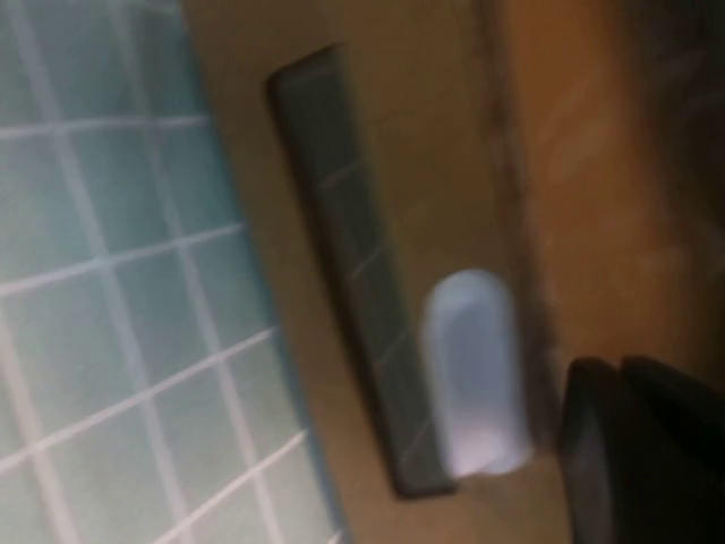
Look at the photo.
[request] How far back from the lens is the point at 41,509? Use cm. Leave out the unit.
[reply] 22.2
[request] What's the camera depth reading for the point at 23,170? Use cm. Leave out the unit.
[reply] 24.7
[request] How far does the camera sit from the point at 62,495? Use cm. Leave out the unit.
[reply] 22.9
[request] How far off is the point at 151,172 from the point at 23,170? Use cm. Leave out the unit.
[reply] 5.9
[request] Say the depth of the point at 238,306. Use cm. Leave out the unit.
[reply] 31.9
